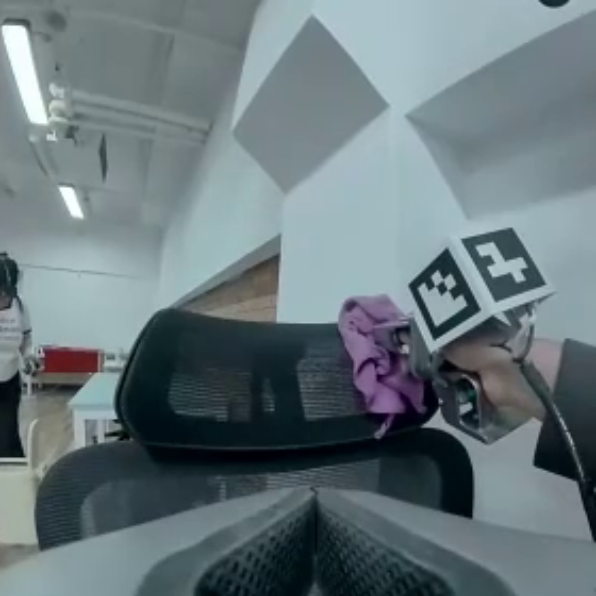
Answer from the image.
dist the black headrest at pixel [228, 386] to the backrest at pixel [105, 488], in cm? 17.7 centimeters
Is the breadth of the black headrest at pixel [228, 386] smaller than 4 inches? no
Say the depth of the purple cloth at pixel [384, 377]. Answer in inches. 14.7 inches
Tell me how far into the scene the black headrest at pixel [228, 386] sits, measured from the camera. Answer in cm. 35.0 centimeters
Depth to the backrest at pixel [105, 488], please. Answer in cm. 28.6 centimeters
